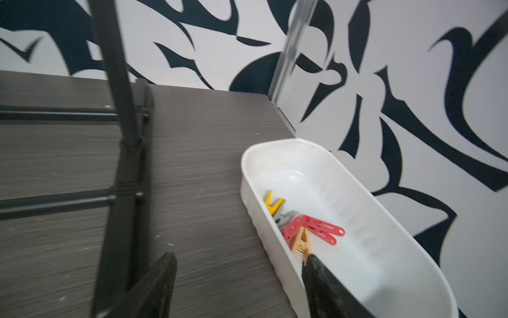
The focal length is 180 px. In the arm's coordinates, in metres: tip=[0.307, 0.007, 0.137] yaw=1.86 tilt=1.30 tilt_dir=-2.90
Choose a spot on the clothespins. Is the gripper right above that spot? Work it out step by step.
Clothespins: at (316, 229)
Going straight down, the gripper lands at: (225, 311)
Offset right in the picture ≈ 0.121 m
Offset up in the picture ≈ 0.091 m
Picture right, in the arm's axes = (cos(yaw), sin(yaw)) = (cos(1.86), sin(1.86)) = (-0.285, 0.958)
Picture up, in the arm's axes = (-sin(yaw), cos(yaw)) = (-0.958, -0.285)
Move = offset right × picture right + offset up × picture up = 0.121 × (-0.285, 0.958) + 0.091 × (-0.958, -0.285) = (-0.122, 0.090) m
Target = tip + move = (0.307, 0.007) + (-0.122, 0.090) = (0.185, 0.097) m
Length of the move = √((-0.122)² + 0.090²) = 0.152 m
Lined up (within 0.02 m)? 0.152 ≥ 0.02, so no
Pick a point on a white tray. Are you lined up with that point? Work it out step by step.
White tray: at (357, 193)
Going straight down, the gripper lands at: (225, 311)
Offset right in the picture ≈ 0.185 m
Offset up in the picture ≈ 0.133 m
Picture right, in the arm's axes = (cos(yaw), sin(yaw)) = (cos(1.86), sin(1.86)) = (-0.285, 0.958)
Picture up, in the arm's axes = (-sin(yaw), cos(yaw)) = (-0.958, -0.285)
Move = offset right × picture right + offset up × picture up = 0.185 × (-0.285, 0.958) + 0.133 × (-0.958, -0.285) = (-0.180, 0.139) m
Target = tip + move = (0.307, 0.007) + (-0.180, 0.139) = (0.127, 0.146) m
Length of the move = √((-0.180)² + 0.139²) = 0.227 m
Lined up (within 0.02 m)? 0.227 ≥ 0.02, so no
